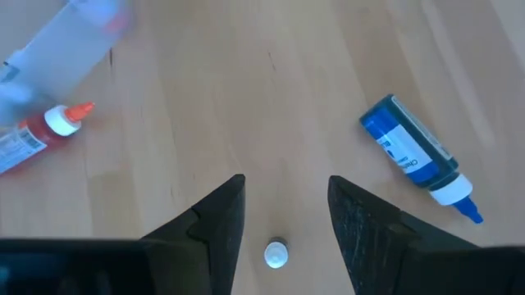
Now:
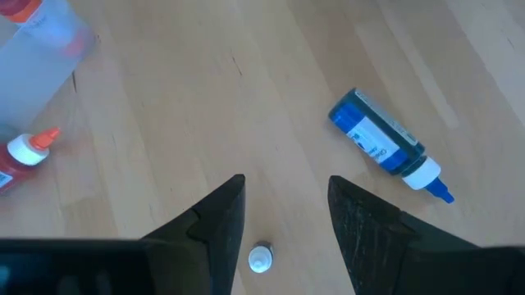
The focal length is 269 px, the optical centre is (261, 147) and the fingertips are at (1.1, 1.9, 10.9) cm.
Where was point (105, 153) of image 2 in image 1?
[133, 132]
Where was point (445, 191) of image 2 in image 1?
[474, 210]
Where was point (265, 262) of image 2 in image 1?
[281, 258]
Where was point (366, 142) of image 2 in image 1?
[396, 151]
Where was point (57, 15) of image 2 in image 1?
out of view
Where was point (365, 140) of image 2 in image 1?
[396, 148]
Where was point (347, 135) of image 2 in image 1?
[377, 141]
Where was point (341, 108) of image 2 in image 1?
[374, 113]
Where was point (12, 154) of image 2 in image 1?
[48, 123]
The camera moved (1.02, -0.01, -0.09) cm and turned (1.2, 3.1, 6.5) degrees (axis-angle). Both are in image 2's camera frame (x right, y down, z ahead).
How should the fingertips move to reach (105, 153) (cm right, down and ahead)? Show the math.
Same point in image 1: (133, 132)
Lens distortion: small
Without the rotation = (133, 132) rotated by (-1.2, -3.1, -6.5) degrees = (114, 153)
Disparity in x = 114 - 105 = 9 px, too small to triangulate
Estimated depth ~ 26.2 cm
Right of the camera ~ -15.4 cm
Down from the camera ~ 0.6 cm
Offset = (right, down, depth) - fingertips = (-15.4, 0.6, 26.2) - (1.1, 1.9, 10.9) = (-16.5, -1.3, 15.3) cm
Would closing now pinch that exact spot? no
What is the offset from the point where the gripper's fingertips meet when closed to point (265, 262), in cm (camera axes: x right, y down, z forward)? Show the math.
Same point in image 1: (281, 258)
Lens distortion: small
Without the rotation = (281, 258) rotated by (-1.2, -3.1, -6.5) degrees = (279, 262)
Disparity in x = 279 - 265 = 14 px
Pixels from centre = 279 - 261 = 18 px
Depth = (focal length * move right - pixels from centre * move ahead) / disparity = (269 * 1.02 - 18 * (-0.09)) / 14 = (274.38 - (-1.62)) / 14 = 276 / 14 = 19.7 cm
Right of the camera = (x - centre x) * depth / focal length = (265 - 261) * 19.7 / 269 = 0.3 cm
Down from the camera = (y - centre y) * depth / focal length = (262 - 147) * 19.7 / 269 = 8.4 cm
Offset = (right, down, depth) - fingertips = (0.3, 8.4, 19.7) - (1.1, 1.9, 10.9) = (-0.8, 6.5, 8.8) cm
Would closing now pinch that exact spot? no
